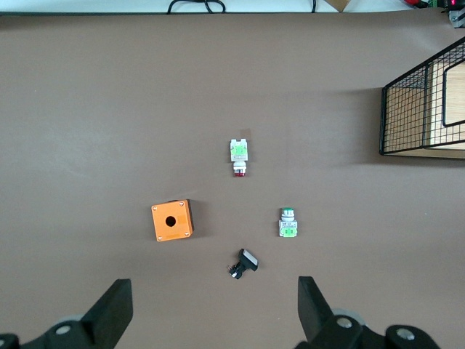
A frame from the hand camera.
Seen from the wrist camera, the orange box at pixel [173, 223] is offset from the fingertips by 12 cm to the left.
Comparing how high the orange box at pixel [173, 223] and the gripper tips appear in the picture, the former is higher.
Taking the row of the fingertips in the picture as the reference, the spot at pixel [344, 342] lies below it.
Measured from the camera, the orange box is 59 cm away.
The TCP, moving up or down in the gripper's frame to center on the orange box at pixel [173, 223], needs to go 7 cm down.
